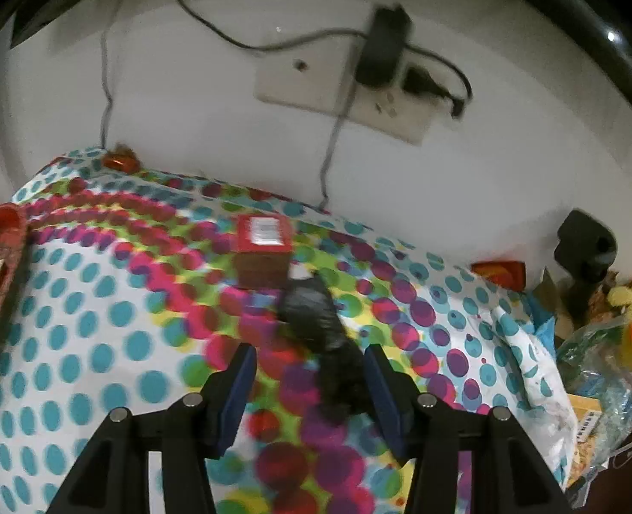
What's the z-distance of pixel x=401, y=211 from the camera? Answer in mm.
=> approx. 285 mm
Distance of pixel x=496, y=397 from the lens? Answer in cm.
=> approx. 18 cm
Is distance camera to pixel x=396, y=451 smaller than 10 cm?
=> yes
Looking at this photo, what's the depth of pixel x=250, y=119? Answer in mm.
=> approx. 255 mm
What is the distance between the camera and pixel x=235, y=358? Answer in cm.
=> approx. 10 cm
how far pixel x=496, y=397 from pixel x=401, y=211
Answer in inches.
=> approx. 9 in
